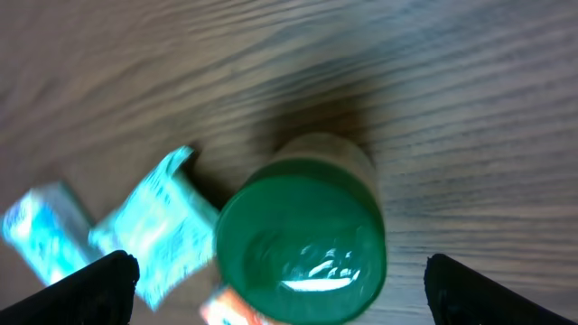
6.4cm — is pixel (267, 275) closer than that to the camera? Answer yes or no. no
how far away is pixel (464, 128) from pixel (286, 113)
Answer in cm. Straight line: 10cm.
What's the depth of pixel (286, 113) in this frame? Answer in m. About 0.18m.
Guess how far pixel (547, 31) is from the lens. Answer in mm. Depth: 140mm.
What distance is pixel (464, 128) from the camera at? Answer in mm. Close to 160mm.
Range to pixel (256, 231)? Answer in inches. I'd estimate 4in.
